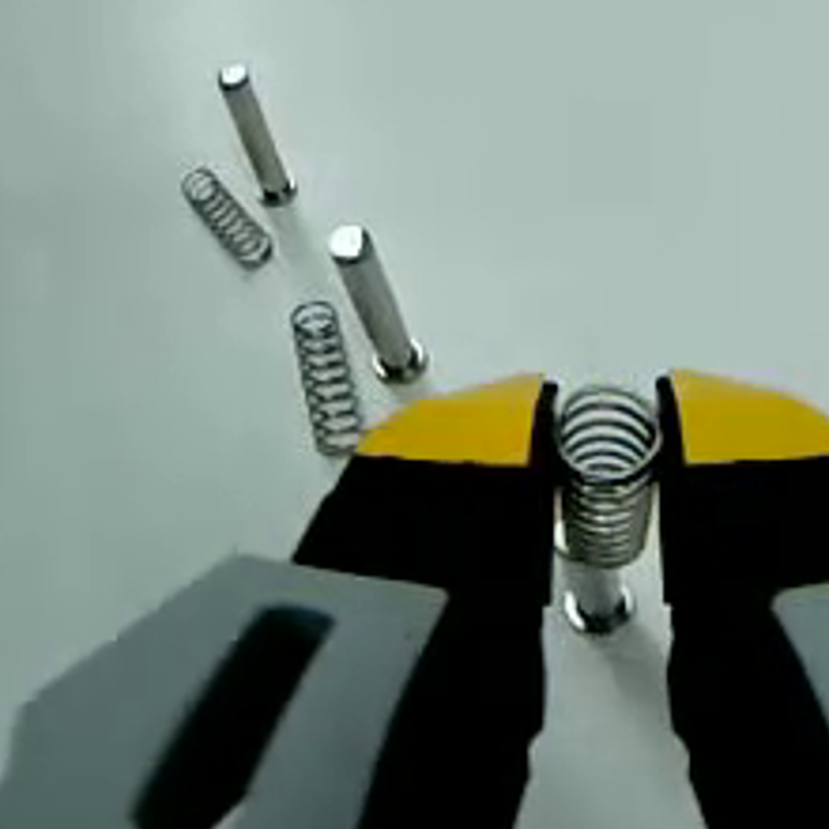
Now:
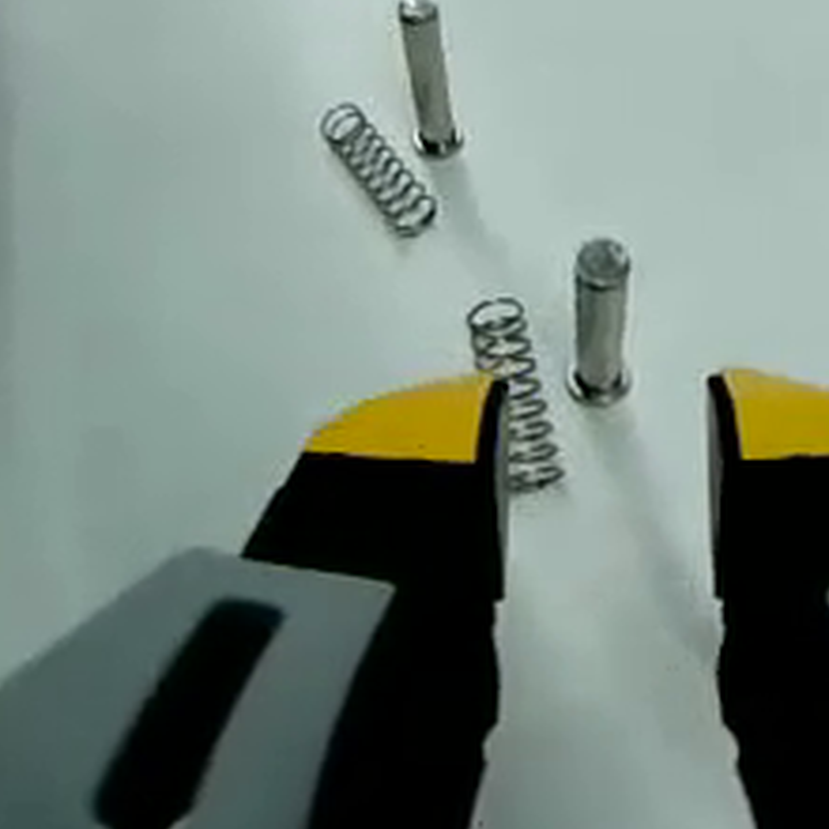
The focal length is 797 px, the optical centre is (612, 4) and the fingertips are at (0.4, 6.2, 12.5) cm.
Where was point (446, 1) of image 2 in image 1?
[265, 72]
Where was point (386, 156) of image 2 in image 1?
[234, 208]
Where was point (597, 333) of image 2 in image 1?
[375, 310]
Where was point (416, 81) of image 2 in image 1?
[245, 139]
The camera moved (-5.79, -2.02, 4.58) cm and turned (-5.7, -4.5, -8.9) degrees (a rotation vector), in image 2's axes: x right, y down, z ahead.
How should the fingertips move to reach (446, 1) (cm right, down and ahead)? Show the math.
Same point in image 1: (265, 72)
Lens distortion: too large to triangulate
Depth by eye: about 31.8 cm
Right of the camera = (x - centre x) * depth / focal length = (446 - 612) * 31.8 / 797 = -6.6 cm
Down from the camera = (y - centre y) * depth / focal length = (1 - 4) * 31.8 / 797 = -0.1 cm
From the fingertips = (right, down, depth) - fingertips = (-6.6, -0.1, 31.8) - (0.4, 6.2, 12.5) = (-7.0, -6.3, 19.3) cm
Between the fingers? no
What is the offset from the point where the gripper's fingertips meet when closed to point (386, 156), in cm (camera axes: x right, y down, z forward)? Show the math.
Same point in image 1: (234, 208)
Lens distortion: too large to triangulate
Depth by eye: about 23.9 cm
Right of the camera: about -7.1 cm
Down from the camera: about 4.7 cm
From the fingertips = (right, down, depth) - fingertips = (-7.1, 4.7, 23.9) - (0.4, 6.2, 12.5) = (-7.5, -1.5, 11.4) cm
Between the fingers? no
